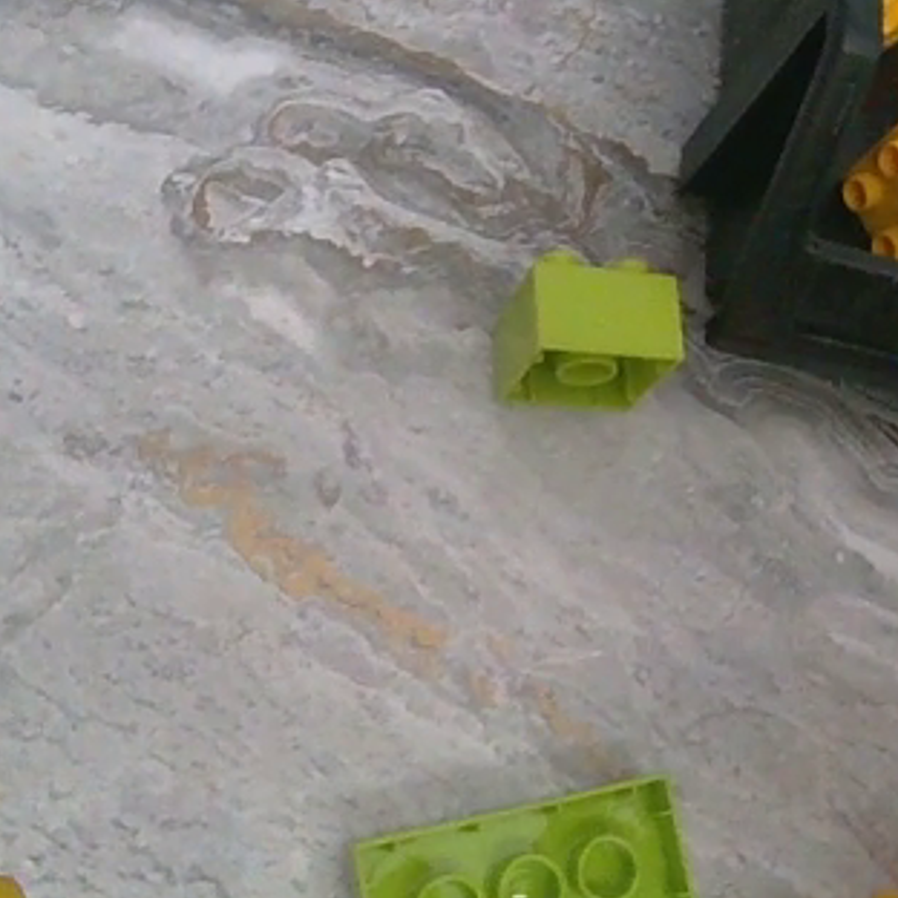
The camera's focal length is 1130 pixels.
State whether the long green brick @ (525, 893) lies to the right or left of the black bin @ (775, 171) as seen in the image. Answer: Left.
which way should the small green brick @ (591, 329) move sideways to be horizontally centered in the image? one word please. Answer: Left.
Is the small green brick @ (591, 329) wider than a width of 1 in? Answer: Yes.
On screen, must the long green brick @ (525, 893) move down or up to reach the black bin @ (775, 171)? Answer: Up.
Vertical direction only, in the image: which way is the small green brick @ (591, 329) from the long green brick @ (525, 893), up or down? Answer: Up.
